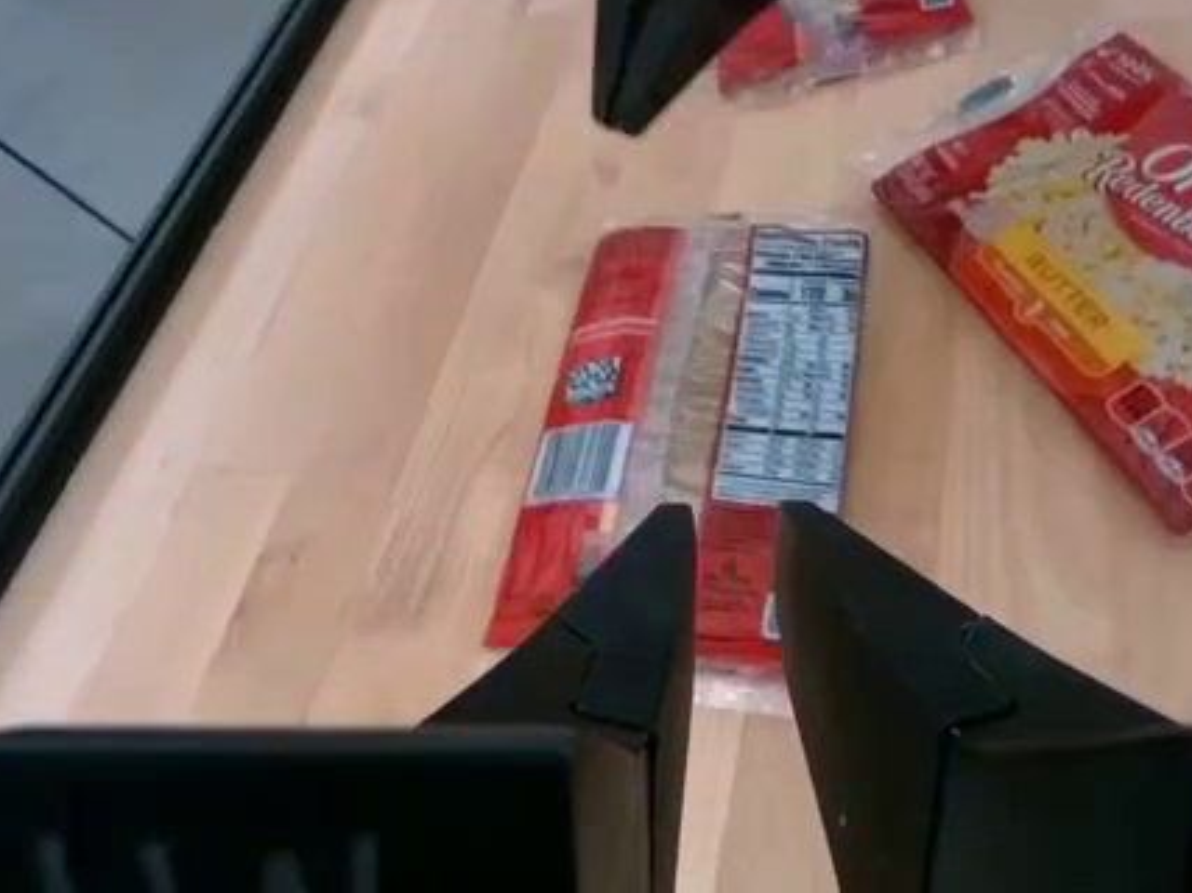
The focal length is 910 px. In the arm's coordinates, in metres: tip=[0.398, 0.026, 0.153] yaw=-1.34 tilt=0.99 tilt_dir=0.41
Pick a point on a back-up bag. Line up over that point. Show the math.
Back-up bag: at (718, 433)
Spot straight below the gripper: (851, 816)
Offset right in the image ≈ -0.026 m
Offset up in the image ≈ 0.108 m
Image right, in the arm's axes = (cos(yaw), sin(yaw)) = (cos(-1.34), sin(-1.34)) = (0.229, -0.973)
Image up, in the arm's axes = (-sin(yaw), cos(yaw)) = (0.973, 0.229)
Move = offset right × image right + offset up × image up = -0.026 × (0.229, -0.973) + 0.108 × (0.973, 0.229) = (0.099, 0.050) m
Target = tip + move = (0.398, 0.026) + (0.099, 0.050) = (0.497, 0.076) m
Distance to move = √(0.099² + 0.050²) = 0.111 m
Lined up to begin with (within 0.02 m)? 0.111 ≥ 0.02, so no
